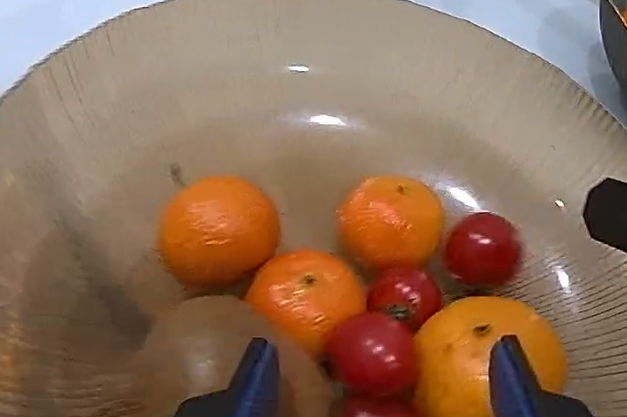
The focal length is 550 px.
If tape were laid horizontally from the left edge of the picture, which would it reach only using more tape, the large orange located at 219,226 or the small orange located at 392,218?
The small orange.
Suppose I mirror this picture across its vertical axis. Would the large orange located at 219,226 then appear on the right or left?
Right.
